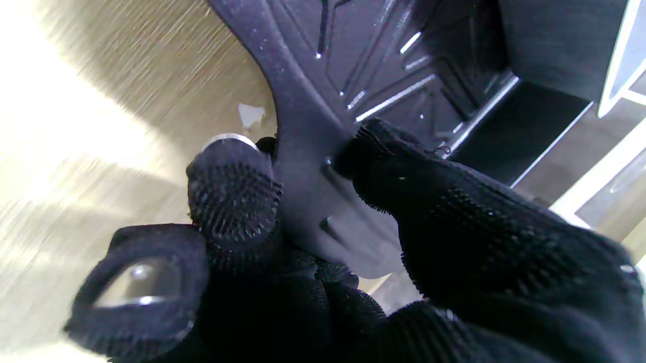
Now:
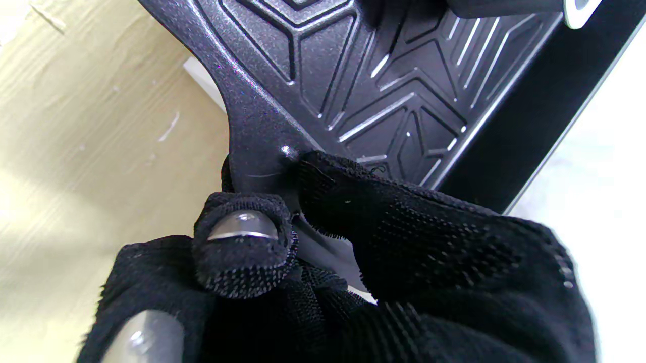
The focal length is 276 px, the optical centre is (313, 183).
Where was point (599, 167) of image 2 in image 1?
out of view
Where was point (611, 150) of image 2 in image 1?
out of view
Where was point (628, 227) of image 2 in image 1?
out of view
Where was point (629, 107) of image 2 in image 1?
out of view
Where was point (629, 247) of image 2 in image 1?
out of view
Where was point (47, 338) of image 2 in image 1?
out of view
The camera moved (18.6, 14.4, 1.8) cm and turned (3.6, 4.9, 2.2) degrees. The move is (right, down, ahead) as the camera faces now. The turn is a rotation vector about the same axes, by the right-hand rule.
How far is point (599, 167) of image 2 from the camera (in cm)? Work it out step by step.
Match in image 1: out of view, so can't triangulate
Estimated depth ≈ 27.2 cm
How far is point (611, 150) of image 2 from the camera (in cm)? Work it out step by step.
Match in image 1: out of view, so can't triangulate
Estimated depth ≈ 27.3 cm
